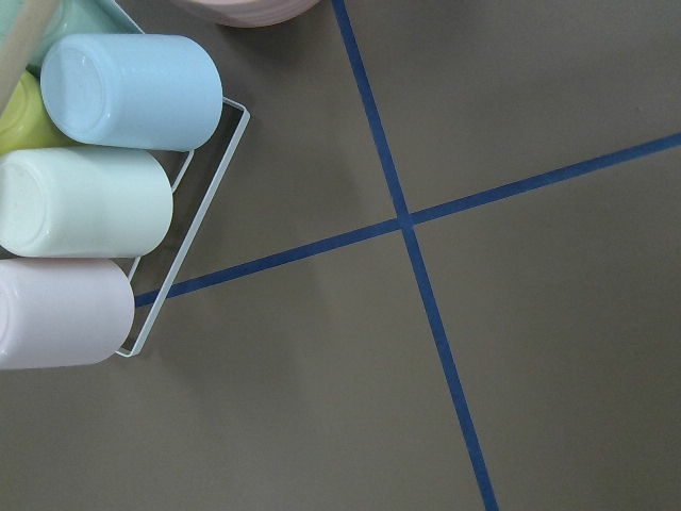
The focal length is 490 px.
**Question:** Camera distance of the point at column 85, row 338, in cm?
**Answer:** 29.4 cm, roughly.

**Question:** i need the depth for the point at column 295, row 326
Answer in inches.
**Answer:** Approximately 16.1 in.

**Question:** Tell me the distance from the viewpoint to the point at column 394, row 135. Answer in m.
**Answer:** The camera is 0.412 m from the point at column 394, row 135.

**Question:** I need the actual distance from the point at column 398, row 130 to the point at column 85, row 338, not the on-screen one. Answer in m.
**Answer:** Straight line: 0.278 m.

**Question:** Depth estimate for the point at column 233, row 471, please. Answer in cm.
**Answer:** It's 40.6 cm away.

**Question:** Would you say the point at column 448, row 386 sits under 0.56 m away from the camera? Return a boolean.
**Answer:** true

